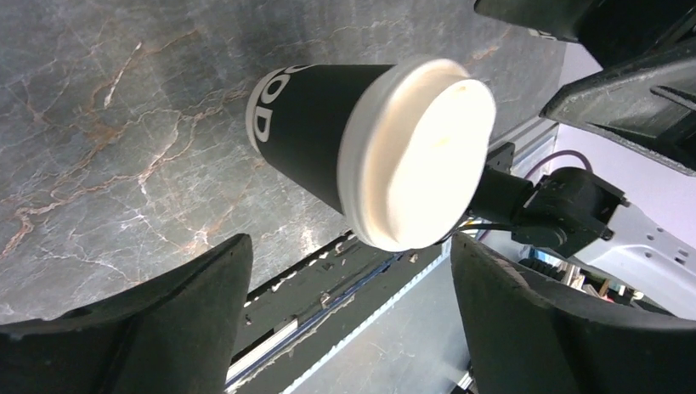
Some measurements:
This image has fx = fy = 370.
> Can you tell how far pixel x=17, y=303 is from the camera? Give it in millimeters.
168 millimeters
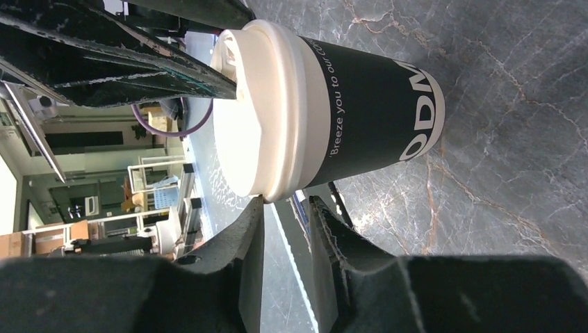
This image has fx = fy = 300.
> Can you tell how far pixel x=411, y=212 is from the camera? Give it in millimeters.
205 millimeters
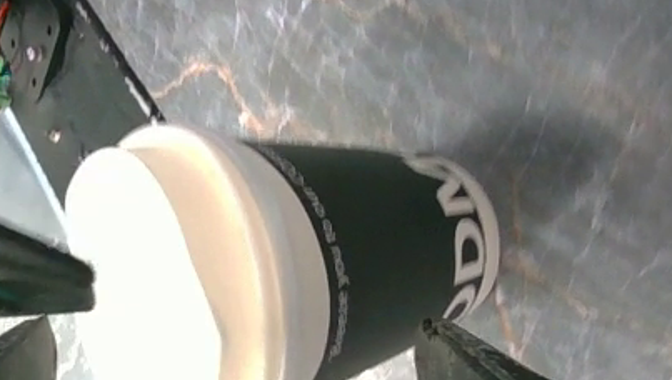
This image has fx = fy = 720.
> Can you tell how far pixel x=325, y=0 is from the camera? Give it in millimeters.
288 millimeters
